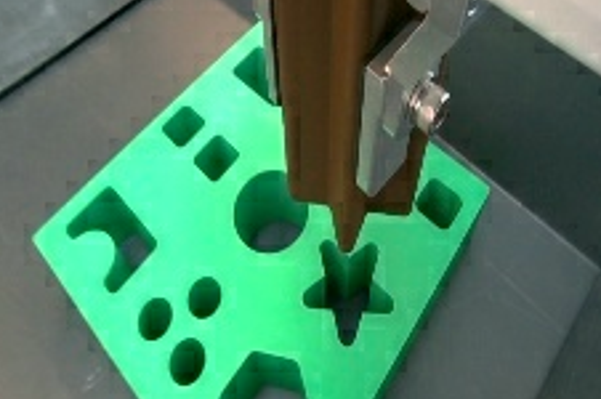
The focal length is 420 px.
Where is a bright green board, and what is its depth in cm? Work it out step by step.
Pixel: (158, 254)
Edges: (138, 140), (383, 384)
Span in the image = sqrt((383 - 138)^2 + (384 - 140)^2) = 346 px
True span ≈ 22.4 cm
Depth = focal length * true span / span in the image = 420 * 22.4 / 346 = 27.2 cm
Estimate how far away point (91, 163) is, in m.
0.38
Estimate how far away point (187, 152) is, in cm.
31.4
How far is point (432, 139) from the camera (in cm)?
37.7
